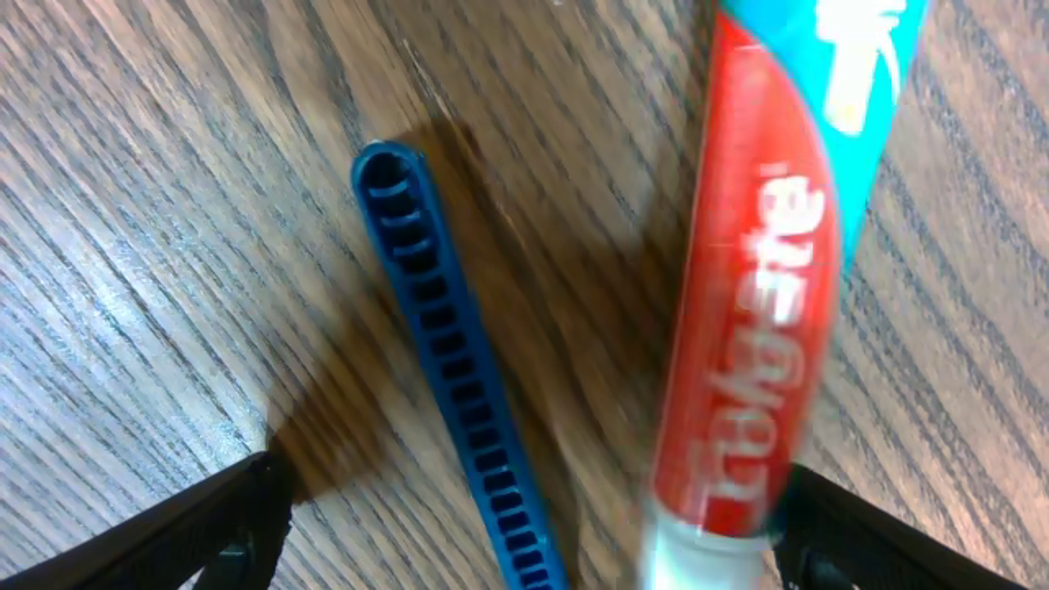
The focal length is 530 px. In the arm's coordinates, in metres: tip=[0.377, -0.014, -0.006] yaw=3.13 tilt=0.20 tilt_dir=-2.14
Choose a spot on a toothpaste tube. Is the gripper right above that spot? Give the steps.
Toothpaste tube: pixel (762, 312)
Going straight down, the gripper lands at: (520, 484)
Error right in the picture: about 0.035 m
Error up in the picture: about 0.035 m
Picture right, in the arm's axes = (cos(yaw), sin(yaw)) = (cos(3.13), sin(3.13)) = (-1.000, 0.012)
Picture up, in the arm's axes = (-sin(yaw), cos(yaw)) = (-0.012, -1.000)
Move = error right * picture right + error up * picture up = 0.035 * (-1.000, 0.012) + 0.035 * (-0.012, -1.000) = (-0.035, -0.035) m
Target = tip + move = (0.377, -0.014) + (-0.035, -0.035) = (0.342, -0.049) m
Length of the move = sqrt((-0.035)^2 + (-0.035)^2) = 0.049 m
Lined up (within 0.02 m)? 0.049 >= 0.02, so no
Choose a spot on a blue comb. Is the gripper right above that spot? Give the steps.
Blue comb: pixel (451, 385)
Going straight down, the gripper lands at: (520, 484)
Error right in the picture: about -0.011 m
Error up in the picture: about 0.022 m
Picture right, in the arm's axes = (cos(yaw), sin(yaw)) = (cos(3.13), sin(3.13)) = (-1.000, 0.012)
Picture up, in the arm's axes = (-sin(yaw), cos(yaw)) = (-0.012, -1.000)
Move = error right * picture right + error up * picture up = -0.011 * (-1.000, 0.012) + 0.022 * (-0.012, -1.000) = (0.011, -0.022) m
Target = tip + move = (0.377, -0.014) + (0.011, -0.022) = (0.388, -0.036) m
Length of the move = sqrt(0.011^2 + (-0.022)^2) = 0.025 m
Lined up (within 0.02 m)? 0.025 >= 0.02, so no
